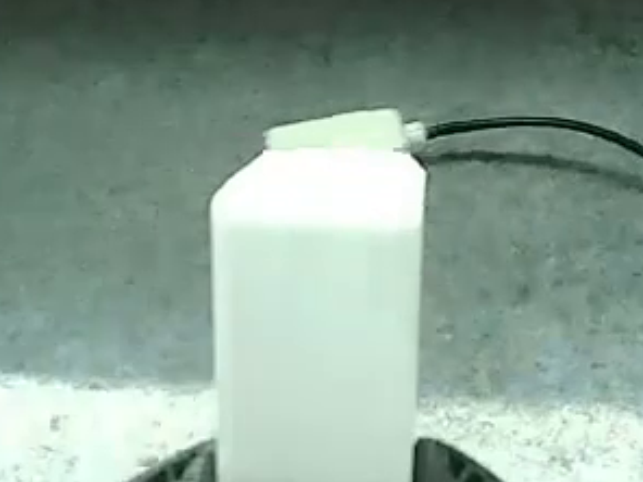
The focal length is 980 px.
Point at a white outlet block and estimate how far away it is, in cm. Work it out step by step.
Location: (318, 385)
Endpoints: (213, 372), (418, 372)
Size in pixels = 418 - 213 = 205 px
Physical size ~ 2.2 cm
Depth = focal length * physical size / size in pixels = 980 * 2.2 / 205 = 10.5 cm
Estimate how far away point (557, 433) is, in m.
0.333
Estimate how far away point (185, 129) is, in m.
0.390
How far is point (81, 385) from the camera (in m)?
0.363
